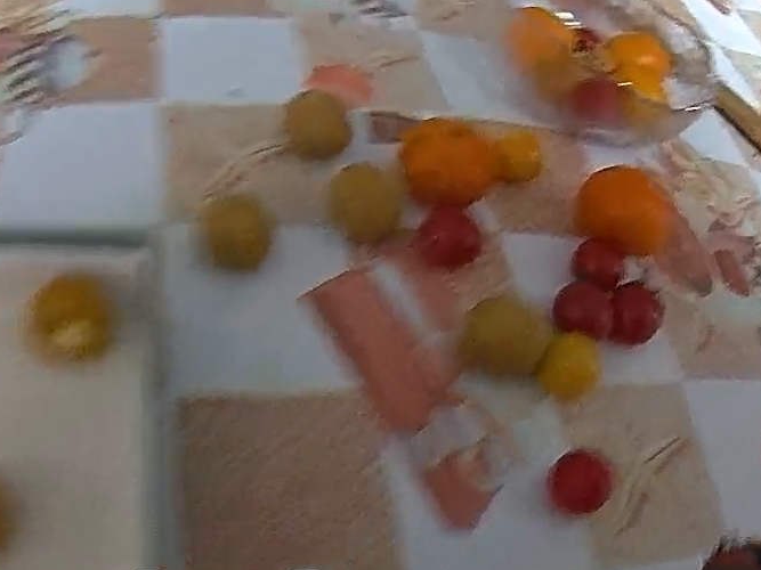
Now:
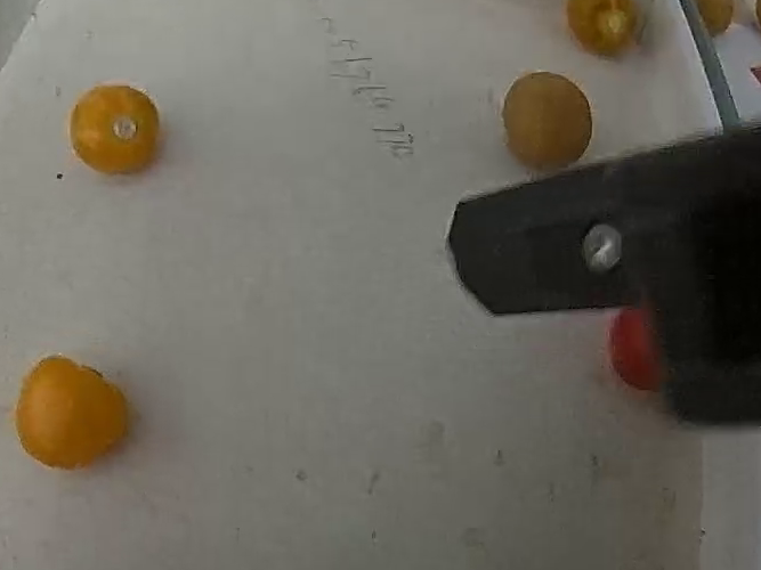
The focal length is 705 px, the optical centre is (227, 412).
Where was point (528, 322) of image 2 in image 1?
out of view
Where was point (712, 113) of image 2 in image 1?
[138, 469]
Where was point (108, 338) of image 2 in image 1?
out of view
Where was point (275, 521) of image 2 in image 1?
out of view
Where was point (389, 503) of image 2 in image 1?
out of view
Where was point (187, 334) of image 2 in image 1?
out of view
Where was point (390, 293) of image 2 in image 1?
out of view
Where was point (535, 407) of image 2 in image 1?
out of view
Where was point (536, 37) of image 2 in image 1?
out of view
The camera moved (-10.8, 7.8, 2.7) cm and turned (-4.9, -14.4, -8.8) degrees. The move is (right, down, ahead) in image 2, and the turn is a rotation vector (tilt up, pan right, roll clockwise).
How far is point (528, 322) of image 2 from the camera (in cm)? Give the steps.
Same point in image 1: out of view, so can't triangulate
Estimated depth ≈ 15.1 cm
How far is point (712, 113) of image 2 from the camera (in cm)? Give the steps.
Same point in image 1: (138, 469)
Lens distortion: too large to triangulate
Estimated depth ≈ 14.1 cm
